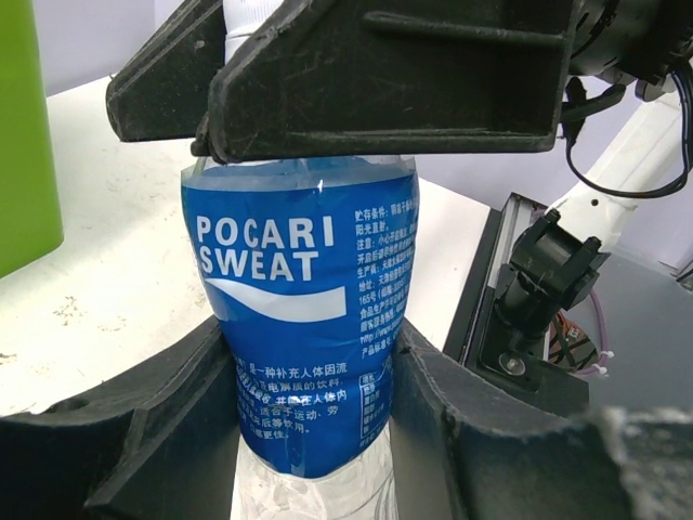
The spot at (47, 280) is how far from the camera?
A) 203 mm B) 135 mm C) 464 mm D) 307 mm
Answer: C) 464 mm
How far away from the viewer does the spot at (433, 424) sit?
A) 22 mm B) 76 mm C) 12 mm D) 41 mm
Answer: B) 76 mm
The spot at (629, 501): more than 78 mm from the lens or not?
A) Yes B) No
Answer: B) No
